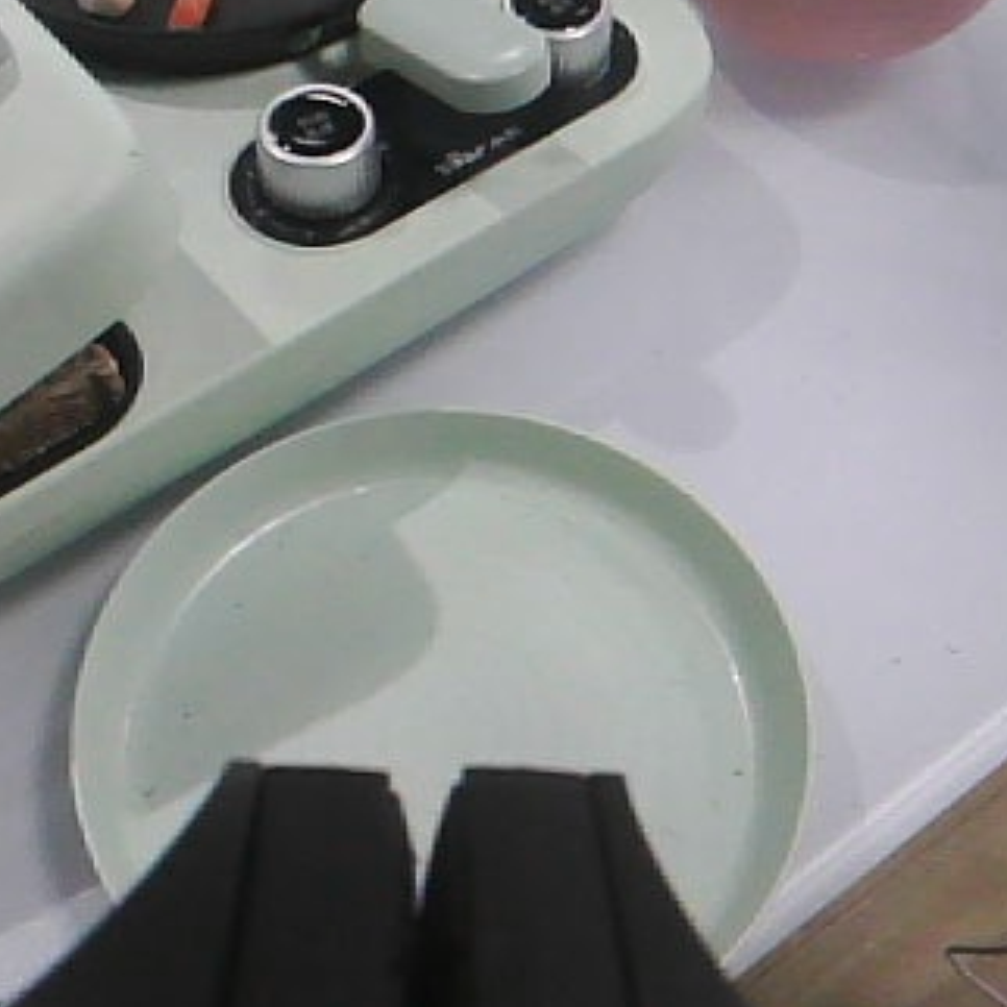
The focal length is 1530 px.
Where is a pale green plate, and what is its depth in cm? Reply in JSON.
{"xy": [414, 598], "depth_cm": 41.6}
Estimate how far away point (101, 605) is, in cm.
42.3
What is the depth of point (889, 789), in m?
0.391
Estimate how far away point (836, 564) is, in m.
0.428
